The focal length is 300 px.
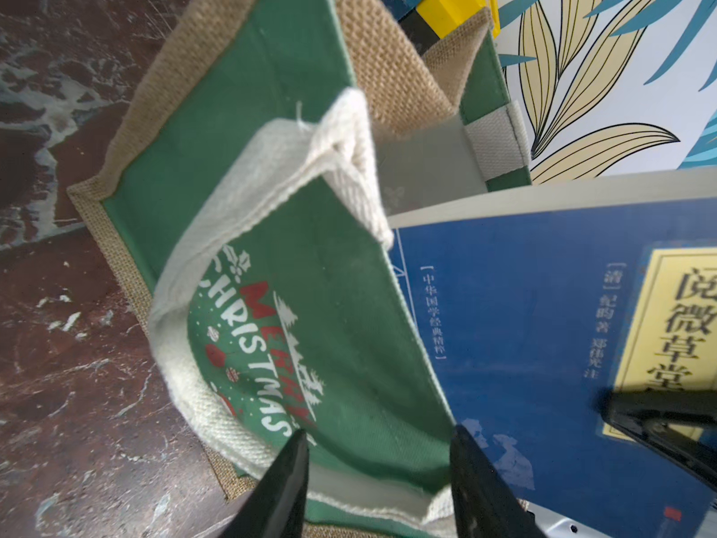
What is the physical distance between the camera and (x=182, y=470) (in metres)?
0.244

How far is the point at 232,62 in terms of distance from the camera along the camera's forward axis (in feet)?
0.308

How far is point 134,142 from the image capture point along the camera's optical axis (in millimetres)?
156

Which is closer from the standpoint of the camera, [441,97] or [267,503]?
[267,503]

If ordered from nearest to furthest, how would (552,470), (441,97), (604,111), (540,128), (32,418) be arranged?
(441,97), (552,470), (32,418), (604,111), (540,128)

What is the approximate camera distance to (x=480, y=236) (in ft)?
0.337

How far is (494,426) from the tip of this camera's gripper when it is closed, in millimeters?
84

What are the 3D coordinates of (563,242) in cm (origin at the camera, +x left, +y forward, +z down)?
(-6.8, 9.5, -0.8)

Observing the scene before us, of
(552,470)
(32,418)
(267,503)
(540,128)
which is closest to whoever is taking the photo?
(267,503)

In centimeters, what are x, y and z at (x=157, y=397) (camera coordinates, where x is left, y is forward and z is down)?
(15.1, 23.9, 9.1)

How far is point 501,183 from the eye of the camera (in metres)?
0.213

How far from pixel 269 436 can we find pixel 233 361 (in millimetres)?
47

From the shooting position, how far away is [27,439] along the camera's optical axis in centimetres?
19.5

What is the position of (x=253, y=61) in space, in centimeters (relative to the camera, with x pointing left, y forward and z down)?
(3.0, 8.8, -5.5)

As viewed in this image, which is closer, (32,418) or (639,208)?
(639,208)

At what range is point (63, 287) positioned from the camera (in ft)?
0.701

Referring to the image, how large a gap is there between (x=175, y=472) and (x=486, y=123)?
330 millimetres

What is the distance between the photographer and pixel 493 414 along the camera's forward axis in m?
0.143

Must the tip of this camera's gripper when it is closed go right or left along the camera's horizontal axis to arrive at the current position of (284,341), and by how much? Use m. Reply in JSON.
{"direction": "left", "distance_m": 0.040}

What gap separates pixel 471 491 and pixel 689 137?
52.8 cm

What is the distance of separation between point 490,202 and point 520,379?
7.4 cm

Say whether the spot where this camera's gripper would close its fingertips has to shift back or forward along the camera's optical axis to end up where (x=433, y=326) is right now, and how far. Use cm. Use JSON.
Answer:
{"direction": "forward", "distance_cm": 2.7}

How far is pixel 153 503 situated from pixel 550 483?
266 mm

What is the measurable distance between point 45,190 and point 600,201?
310mm

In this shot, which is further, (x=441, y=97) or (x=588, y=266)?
(x=441, y=97)

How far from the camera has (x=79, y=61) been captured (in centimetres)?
23.5

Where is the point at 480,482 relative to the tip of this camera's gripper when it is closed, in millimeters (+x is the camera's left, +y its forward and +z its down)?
(-22, -26, -3)
